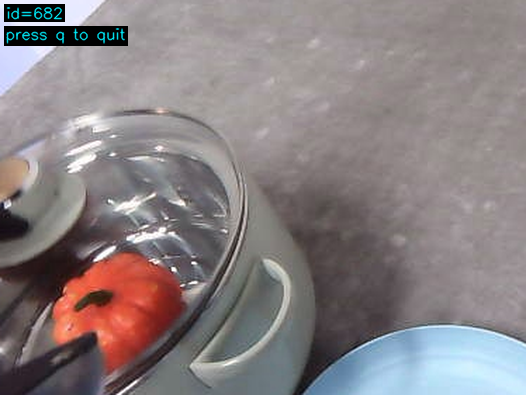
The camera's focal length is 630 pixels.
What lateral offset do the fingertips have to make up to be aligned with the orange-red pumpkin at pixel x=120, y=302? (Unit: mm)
Left: 124 millimeters
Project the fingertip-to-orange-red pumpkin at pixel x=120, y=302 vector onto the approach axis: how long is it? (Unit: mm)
Approx. 227 millimeters
